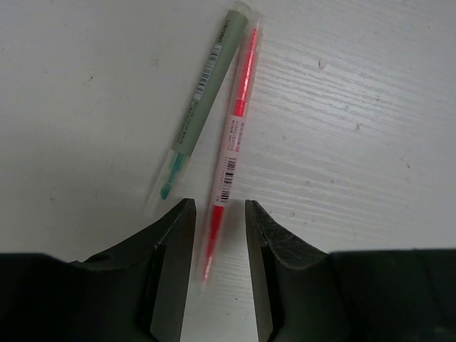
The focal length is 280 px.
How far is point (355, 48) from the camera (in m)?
0.152
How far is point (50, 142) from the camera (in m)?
0.147
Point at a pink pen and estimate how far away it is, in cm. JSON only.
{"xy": [230, 145], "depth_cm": 15.3}
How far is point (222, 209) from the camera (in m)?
0.158
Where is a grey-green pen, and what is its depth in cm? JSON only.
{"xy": [230, 35], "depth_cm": 14.4}
